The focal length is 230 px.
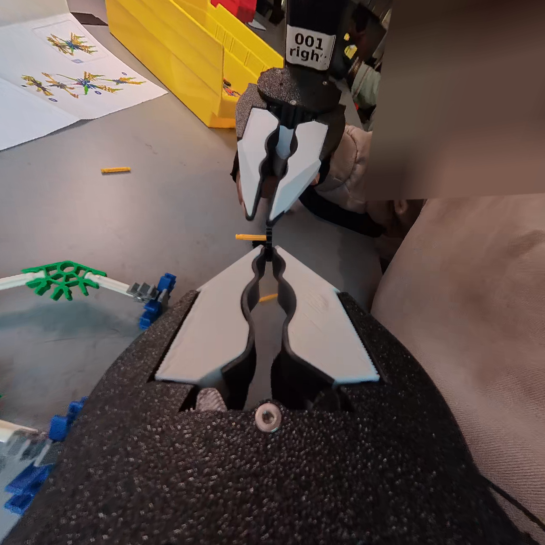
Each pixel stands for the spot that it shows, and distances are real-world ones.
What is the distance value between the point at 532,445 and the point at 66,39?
62.3 cm

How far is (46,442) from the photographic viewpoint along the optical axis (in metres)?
0.087

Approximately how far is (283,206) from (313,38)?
142 millimetres

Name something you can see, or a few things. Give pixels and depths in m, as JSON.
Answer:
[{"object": "short yellow rod", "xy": [249, 236], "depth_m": 0.167}, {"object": "instruction sheet", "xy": [44, 103], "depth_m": 0.227}, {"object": "small black connector", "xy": [269, 236], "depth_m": 0.152}]

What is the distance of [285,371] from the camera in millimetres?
78

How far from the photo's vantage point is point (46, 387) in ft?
0.385

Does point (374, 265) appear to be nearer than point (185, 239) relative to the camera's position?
No

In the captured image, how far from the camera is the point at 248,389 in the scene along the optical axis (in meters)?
0.162

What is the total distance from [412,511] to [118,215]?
238 mm

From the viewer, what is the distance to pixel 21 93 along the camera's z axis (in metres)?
0.222

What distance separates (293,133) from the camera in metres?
0.184

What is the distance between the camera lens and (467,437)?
0.543ft

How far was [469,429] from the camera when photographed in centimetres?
16.5

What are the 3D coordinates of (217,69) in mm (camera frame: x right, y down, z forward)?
(-72, -265, 298)

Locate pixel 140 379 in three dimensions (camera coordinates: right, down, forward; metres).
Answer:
(-0.037, 0.030, 0.064)

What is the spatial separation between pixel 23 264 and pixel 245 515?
0.624 ft

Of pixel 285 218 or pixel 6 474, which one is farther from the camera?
pixel 285 218

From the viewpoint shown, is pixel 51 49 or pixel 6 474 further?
pixel 51 49
